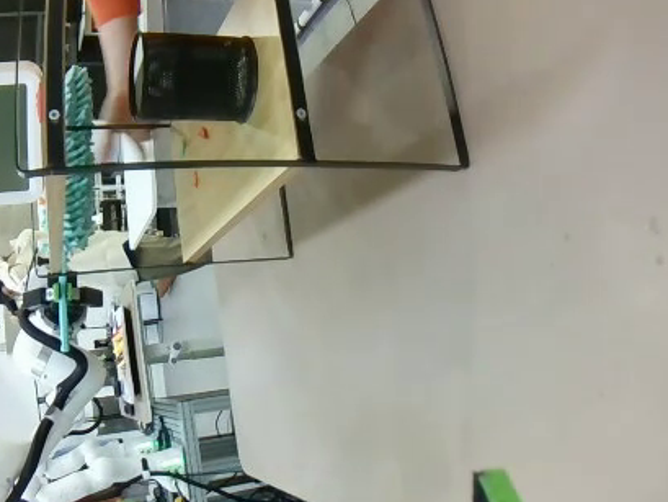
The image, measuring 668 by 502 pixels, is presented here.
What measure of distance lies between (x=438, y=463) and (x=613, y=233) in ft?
0.997

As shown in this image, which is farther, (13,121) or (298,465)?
(298,465)

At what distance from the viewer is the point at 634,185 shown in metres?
0.354

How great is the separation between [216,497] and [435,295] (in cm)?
209.7

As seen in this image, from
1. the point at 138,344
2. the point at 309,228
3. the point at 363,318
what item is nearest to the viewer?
the point at 363,318

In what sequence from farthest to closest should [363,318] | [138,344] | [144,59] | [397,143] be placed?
[138,344], [363,318], [397,143], [144,59]

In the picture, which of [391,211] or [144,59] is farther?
[391,211]

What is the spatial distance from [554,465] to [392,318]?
0.252 metres

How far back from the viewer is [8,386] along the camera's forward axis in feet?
17.051

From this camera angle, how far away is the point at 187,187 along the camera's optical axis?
73.7 cm

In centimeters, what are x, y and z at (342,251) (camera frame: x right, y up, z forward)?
(1.0, 0.0, 72.1)

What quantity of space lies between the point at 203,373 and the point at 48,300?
3.035 m

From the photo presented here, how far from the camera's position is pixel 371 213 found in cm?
65.1

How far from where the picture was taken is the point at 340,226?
0.718 metres

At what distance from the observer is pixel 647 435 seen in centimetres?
34.4

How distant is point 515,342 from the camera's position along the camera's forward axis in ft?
1.516

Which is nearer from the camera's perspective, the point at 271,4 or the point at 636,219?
the point at 636,219

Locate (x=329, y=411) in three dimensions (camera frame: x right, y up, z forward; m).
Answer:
(-0.005, -0.215, 0.772)

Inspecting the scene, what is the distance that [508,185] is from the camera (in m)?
0.464

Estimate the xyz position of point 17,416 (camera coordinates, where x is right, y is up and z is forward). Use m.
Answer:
(-3.207, -1.615, 5.175)

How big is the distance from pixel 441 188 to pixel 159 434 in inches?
100.21

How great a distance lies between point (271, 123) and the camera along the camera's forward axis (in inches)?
18.55

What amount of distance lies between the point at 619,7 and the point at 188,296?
15.244ft
